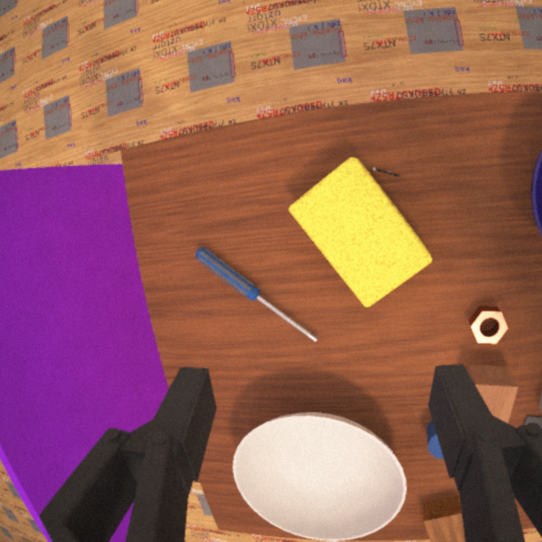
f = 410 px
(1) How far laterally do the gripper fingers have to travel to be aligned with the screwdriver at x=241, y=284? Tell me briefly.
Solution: It's 7.9cm to the left.
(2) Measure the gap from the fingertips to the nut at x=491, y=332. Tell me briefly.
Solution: 28.8cm in a straight line.
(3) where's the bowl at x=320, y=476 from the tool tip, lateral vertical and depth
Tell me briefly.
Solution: That's 0.4cm to the left, 32.3cm down and 19.8cm forward.
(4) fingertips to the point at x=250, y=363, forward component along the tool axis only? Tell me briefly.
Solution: 24.5cm more.
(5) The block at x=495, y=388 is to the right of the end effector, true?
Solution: yep
